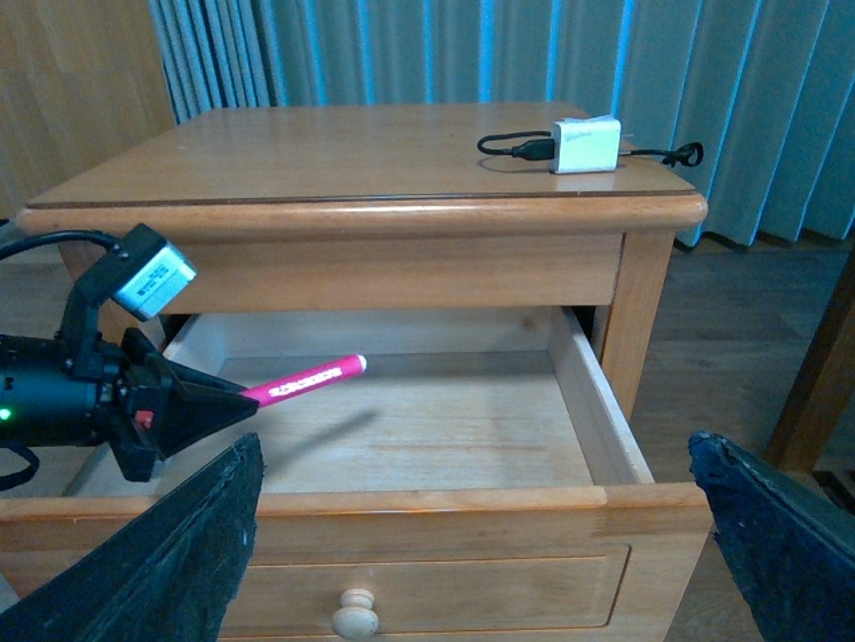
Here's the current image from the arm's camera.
### Please check if the fingers are aligned to the white charger block within 4.7 cm.
1. Yes
2. No
2

